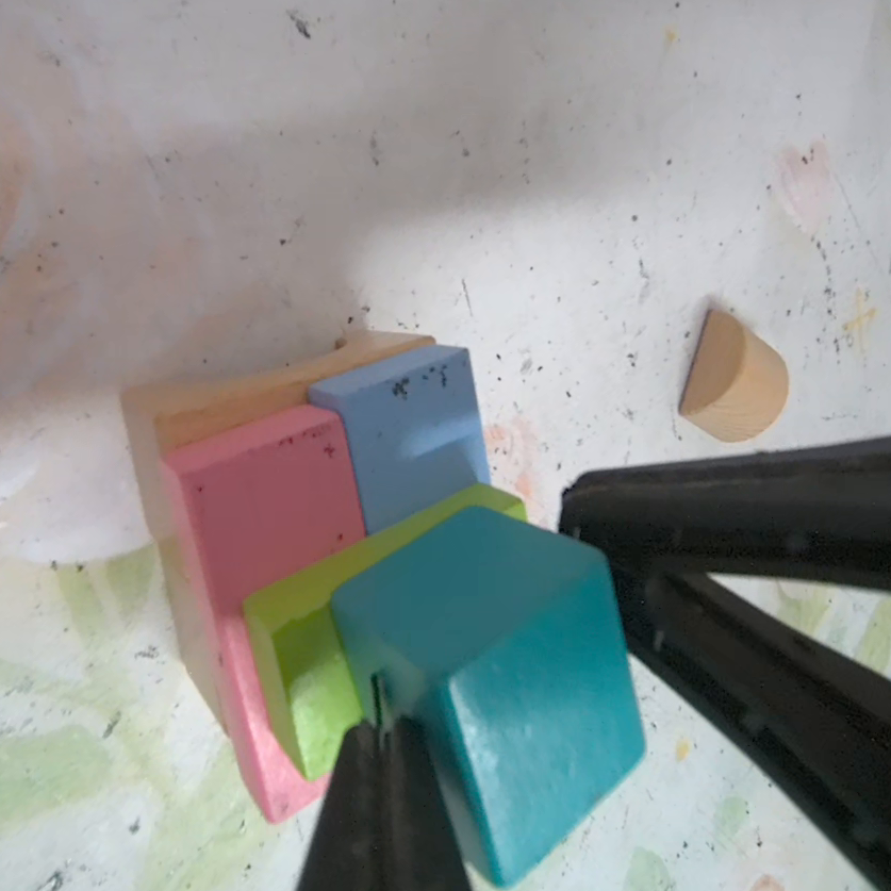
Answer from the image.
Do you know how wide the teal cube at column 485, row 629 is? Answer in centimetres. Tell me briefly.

The real width of the teal cube at column 485, row 629 is roughly 2.9 cm.

